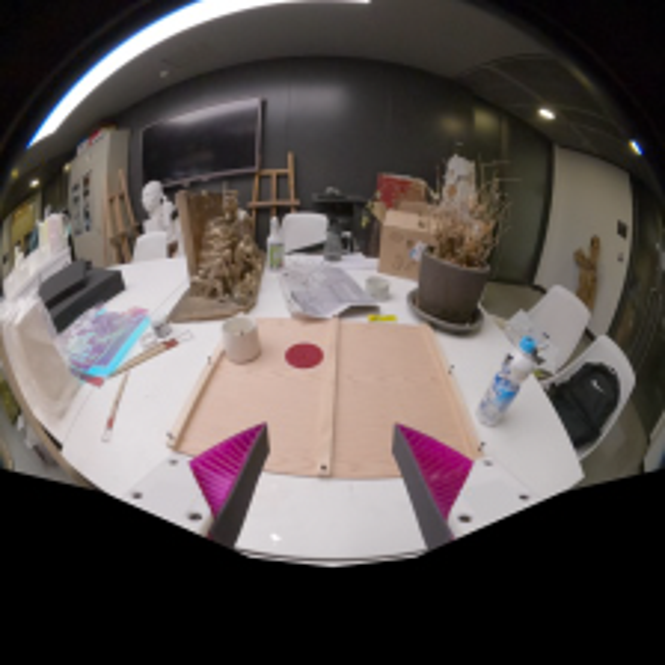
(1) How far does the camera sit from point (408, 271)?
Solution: ~103.8 centimeters
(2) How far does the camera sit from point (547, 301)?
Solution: ~114.7 centimeters
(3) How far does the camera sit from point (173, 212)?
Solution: ~211.2 centimeters
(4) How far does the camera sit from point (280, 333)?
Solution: ~68.0 centimeters
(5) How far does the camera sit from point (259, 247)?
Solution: ~268.6 centimeters
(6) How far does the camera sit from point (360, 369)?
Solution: ~58.1 centimeters
